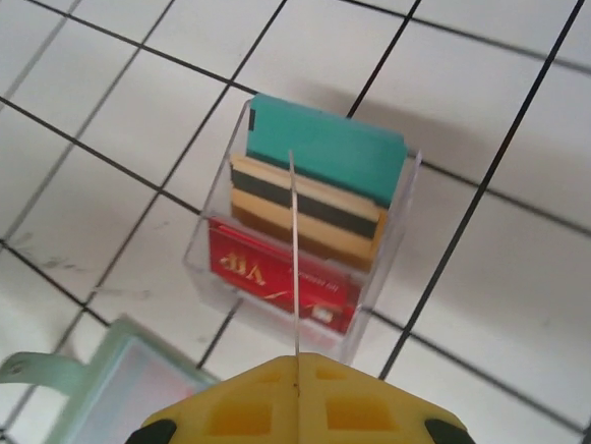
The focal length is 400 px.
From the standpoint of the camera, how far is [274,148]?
22.2 cm

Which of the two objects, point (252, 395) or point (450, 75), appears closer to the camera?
point (252, 395)

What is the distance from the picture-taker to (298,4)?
0.322 metres

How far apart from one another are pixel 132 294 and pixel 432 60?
26.6 centimetres

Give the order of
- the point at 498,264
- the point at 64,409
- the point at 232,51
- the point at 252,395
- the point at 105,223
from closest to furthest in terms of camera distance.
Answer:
1. the point at 252,395
2. the point at 498,264
3. the point at 64,409
4. the point at 105,223
5. the point at 232,51

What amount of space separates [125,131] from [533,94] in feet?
0.975

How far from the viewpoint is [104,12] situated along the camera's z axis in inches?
14.56

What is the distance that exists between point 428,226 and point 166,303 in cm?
18.0

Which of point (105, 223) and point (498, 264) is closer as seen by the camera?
point (498, 264)

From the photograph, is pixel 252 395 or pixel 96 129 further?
pixel 96 129

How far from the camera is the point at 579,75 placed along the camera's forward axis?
0.256 m

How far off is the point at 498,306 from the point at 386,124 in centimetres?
13.5

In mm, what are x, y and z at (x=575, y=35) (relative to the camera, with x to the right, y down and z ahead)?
(182, -122, 265)

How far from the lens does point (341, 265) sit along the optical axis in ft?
0.661

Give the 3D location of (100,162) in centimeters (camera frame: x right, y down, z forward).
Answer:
(-15.7, -4.8, 32.0)

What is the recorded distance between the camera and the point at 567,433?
0.203 metres

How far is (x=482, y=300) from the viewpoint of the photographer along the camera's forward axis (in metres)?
0.230

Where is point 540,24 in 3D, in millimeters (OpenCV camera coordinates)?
(164, -132, 272)

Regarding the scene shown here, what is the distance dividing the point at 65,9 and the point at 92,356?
32.7 centimetres

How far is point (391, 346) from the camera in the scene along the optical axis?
0.233 metres

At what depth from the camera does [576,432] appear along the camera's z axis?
0.665 feet

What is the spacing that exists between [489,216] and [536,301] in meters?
0.055

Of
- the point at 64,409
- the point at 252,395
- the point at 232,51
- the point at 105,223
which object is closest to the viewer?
the point at 252,395
